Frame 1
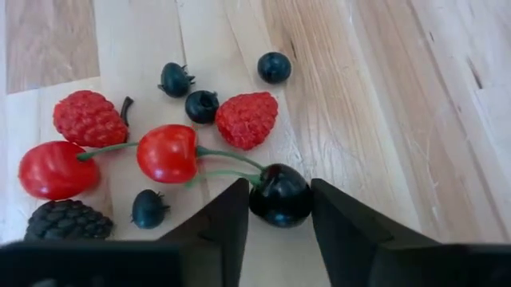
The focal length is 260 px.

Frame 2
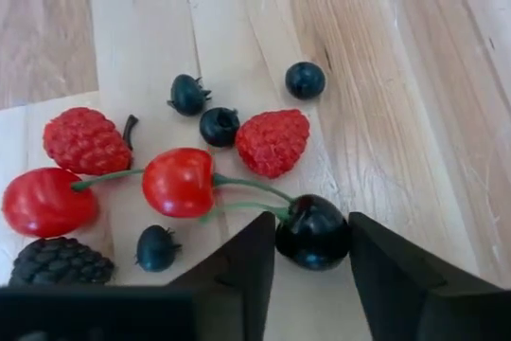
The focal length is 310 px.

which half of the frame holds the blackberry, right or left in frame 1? Left
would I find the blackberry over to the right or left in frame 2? Left
